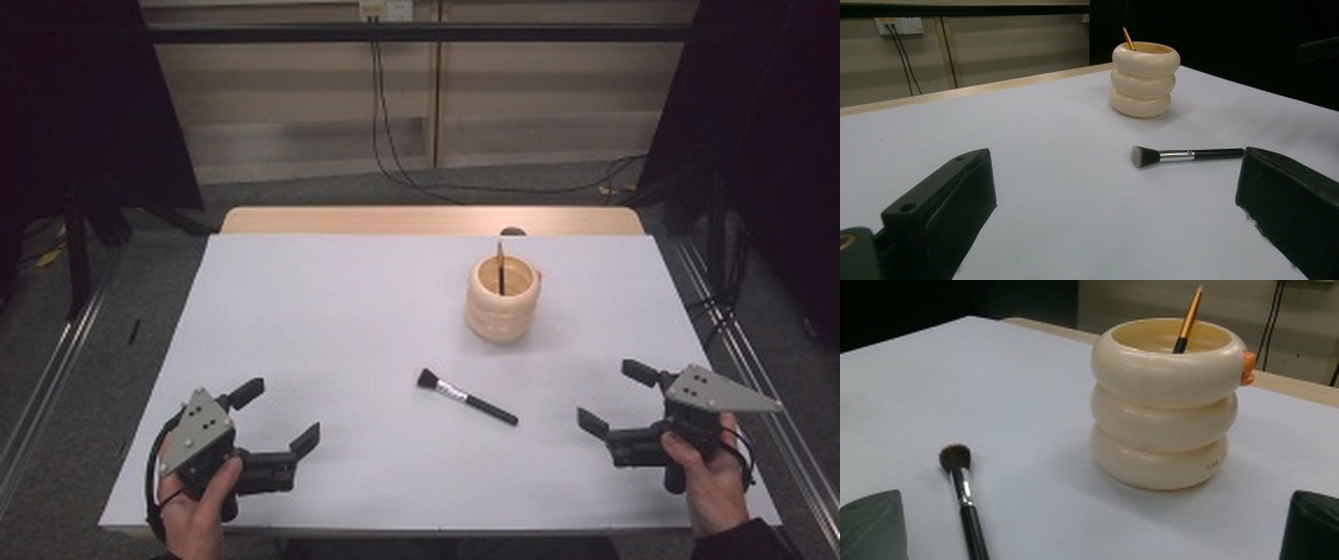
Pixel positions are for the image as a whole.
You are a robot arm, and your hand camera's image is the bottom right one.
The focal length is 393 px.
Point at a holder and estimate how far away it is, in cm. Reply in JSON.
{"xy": [1166, 405], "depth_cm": 23.8}
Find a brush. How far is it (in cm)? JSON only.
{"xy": [970, 524], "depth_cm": 24.7}
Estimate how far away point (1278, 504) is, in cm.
26.6
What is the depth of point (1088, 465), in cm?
31.3
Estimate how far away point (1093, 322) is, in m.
1.778
